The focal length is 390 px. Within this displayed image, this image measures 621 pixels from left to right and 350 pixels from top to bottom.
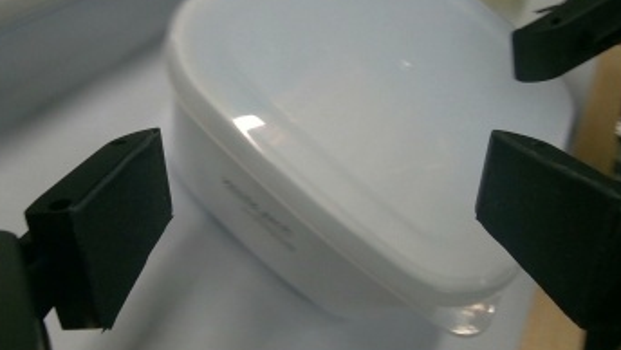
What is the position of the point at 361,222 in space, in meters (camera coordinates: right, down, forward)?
(0.012, 0.011, 0.093)

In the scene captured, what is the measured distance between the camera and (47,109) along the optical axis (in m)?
0.140

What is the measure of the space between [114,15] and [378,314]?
170 mm

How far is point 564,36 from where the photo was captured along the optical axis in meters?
0.126

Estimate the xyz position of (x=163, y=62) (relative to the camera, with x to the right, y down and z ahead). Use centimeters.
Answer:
(-6.5, -5.0, 16.7)

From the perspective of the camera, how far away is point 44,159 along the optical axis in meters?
0.132

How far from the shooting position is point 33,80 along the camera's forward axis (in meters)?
0.143

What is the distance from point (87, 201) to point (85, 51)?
118mm

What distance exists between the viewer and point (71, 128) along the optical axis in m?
0.140

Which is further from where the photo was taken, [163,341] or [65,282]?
[163,341]

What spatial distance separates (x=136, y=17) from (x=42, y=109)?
62 mm

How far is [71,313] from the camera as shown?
0.234 feet

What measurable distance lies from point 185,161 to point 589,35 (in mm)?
142

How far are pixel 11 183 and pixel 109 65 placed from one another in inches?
2.36

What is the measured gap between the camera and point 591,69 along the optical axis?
1.043 ft

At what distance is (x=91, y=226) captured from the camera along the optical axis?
0.069m

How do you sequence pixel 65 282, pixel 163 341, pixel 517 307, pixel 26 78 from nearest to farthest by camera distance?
pixel 65 282 → pixel 163 341 → pixel 26 78 → pixel 517 307

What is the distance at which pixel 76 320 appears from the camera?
72 millimetres

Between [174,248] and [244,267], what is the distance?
0.084 ft

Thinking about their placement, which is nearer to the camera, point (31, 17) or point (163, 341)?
point (163, 341)

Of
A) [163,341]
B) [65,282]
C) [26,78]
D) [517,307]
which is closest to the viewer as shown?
[65,282]

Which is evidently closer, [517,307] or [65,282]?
[65,282]

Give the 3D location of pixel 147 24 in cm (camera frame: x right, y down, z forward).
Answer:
(-7.5, -6.9, 17.3)
